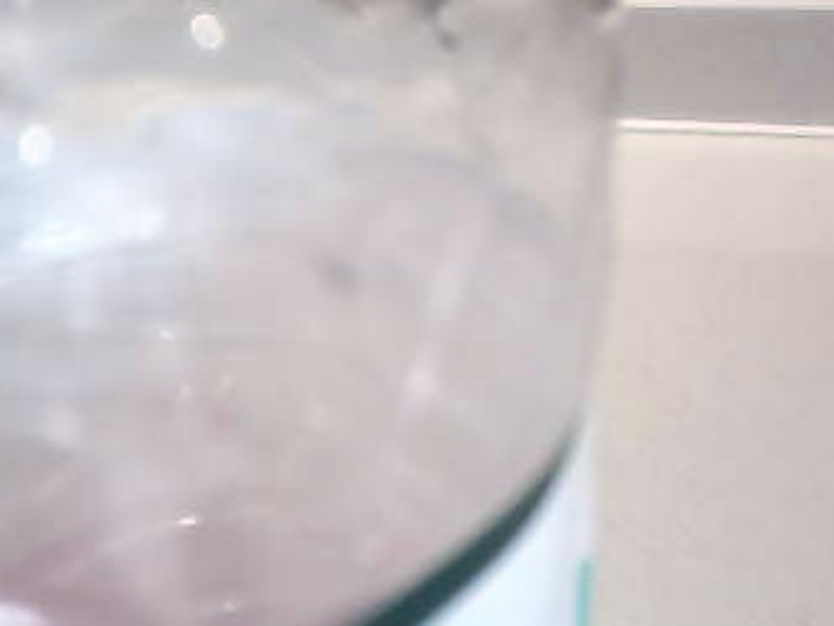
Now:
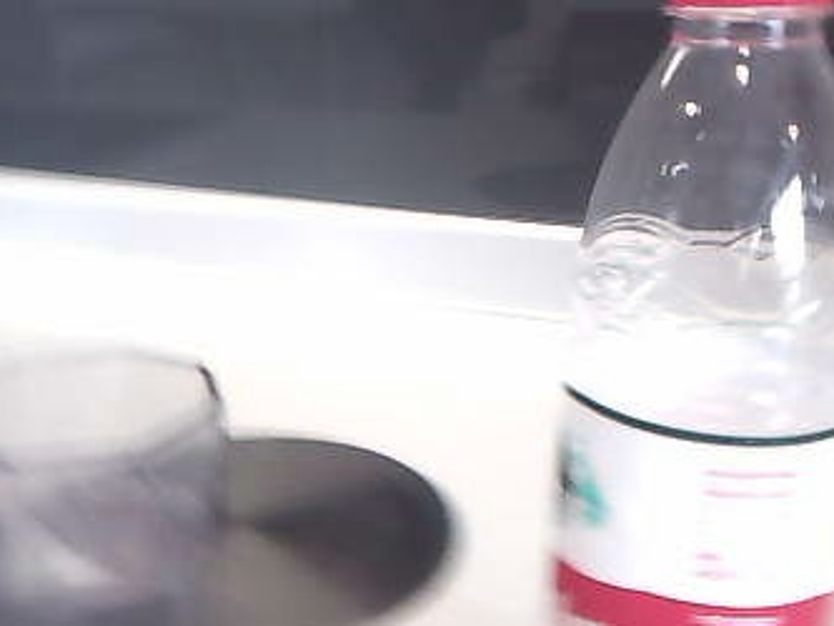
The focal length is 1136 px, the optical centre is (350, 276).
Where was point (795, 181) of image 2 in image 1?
out of view
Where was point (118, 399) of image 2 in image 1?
out of view
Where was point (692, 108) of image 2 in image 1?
out of view
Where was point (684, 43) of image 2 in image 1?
out of view
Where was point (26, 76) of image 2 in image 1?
out of view
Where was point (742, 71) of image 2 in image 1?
out of view
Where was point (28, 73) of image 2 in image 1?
out of view
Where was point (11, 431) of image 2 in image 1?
out of view
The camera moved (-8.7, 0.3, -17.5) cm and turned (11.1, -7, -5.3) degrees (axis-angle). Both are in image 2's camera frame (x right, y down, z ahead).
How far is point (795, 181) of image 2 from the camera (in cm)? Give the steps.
Same point in image 1: out of view, so can't triangulate
Depth ≈ 22.2 cm
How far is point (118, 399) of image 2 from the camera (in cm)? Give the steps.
Same point in image 1: out of view, so can't triangulate
Depth ≈ 31.9 cm
